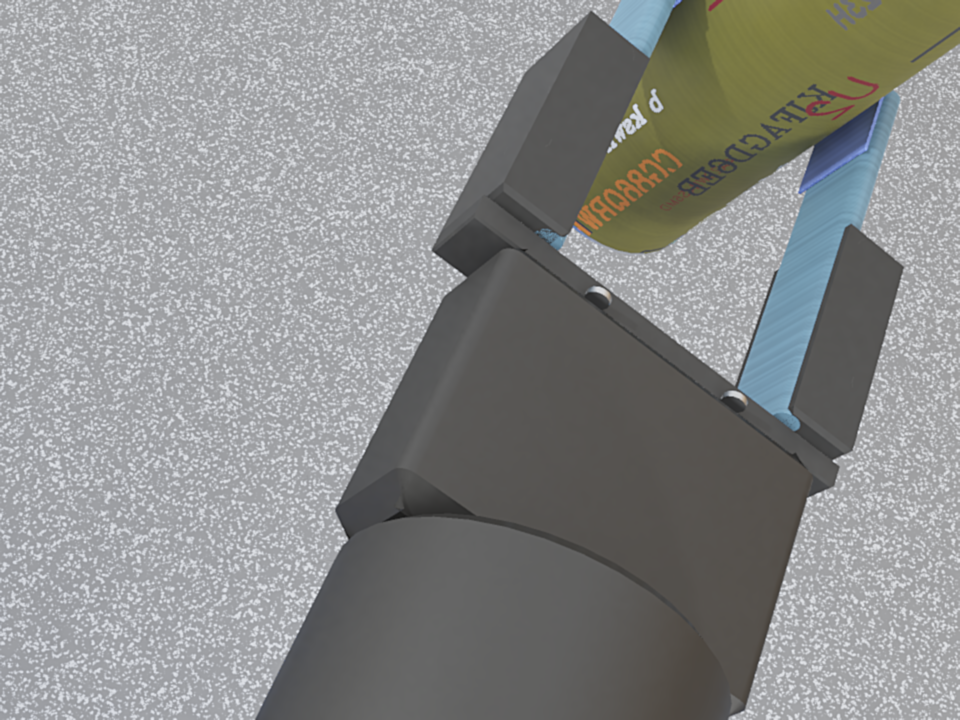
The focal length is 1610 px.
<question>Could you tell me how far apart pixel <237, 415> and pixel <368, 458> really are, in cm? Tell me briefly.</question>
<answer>About 129.4 cm, straight-line.</answer>
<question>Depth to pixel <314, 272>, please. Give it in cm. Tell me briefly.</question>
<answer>The camera is 166.1 cm from pixel <314, 272>.</answer>
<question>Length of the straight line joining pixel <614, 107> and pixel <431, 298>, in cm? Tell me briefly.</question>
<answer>~134.4 cm</answer>
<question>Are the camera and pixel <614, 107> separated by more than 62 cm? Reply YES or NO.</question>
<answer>NO</answer>
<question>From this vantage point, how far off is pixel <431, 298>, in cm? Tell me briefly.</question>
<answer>Roughly 165.8 cm.</answer>
